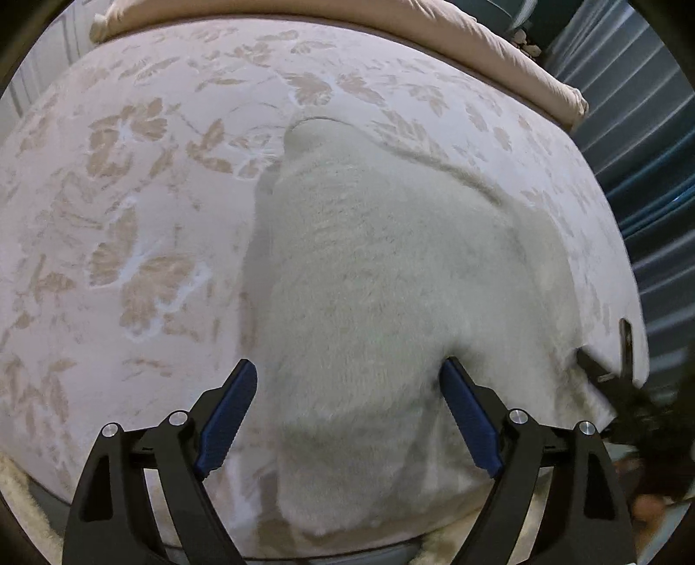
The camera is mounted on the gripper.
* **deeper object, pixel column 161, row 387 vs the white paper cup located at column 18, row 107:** not in this picture
* **the bed located at column 130, row 217 observed depth:** 6 inches
